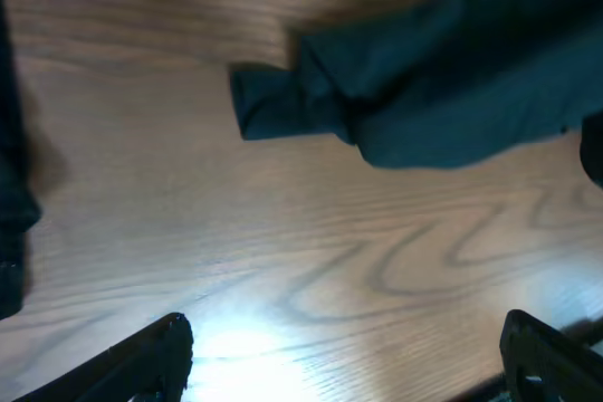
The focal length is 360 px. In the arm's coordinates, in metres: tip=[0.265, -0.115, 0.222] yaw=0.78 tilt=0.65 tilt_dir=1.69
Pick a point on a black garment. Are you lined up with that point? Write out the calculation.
Black garment: pixel (8, 207)
Spot straight below the gripper: (221, 250)
Offset right in the picture ≈ -0.123 m
Offset up in the picture ≈ 0.033 m
Picture right, in the arm's axes = (cos(yaw), sin(yaw)) = (cos(0.78), sin(0.78)) = (0.711, 0.703)
Picture up, in the arm's axes = (-sin(yaw), cos(yaw)) = (-0.703, 0.711)
Move = offset right × picture right + offset up × picture up = -0.123 × (0.711, 0.703) + 0.033 × (-0.703, 0.711) = (-0.111, -0.063) m
New position = tip + move = (0.265, -0.115) + (-0.111, -0.063) = (0.154, -0.178) m
Distance to move = √((-0.111)² + (-0.063)²) = 0.128 m
Lined up (within 0.02 m)? 0.128 ≥ 0.02, so no
